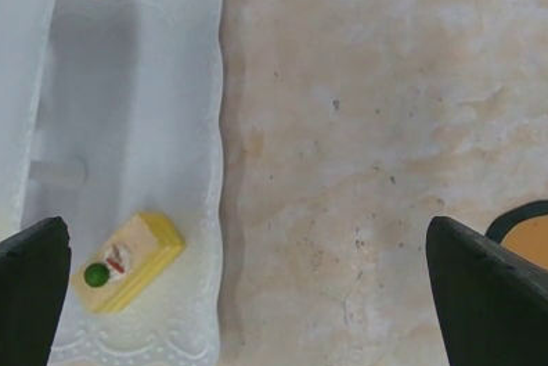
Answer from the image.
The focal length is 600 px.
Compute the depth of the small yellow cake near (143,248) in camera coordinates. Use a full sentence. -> From the lens, the small yellow cake near (143,248) is about 351 mm away.
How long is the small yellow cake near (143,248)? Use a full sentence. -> The estimate for the length of the small yellow cake near (143,248) is 71 mm.
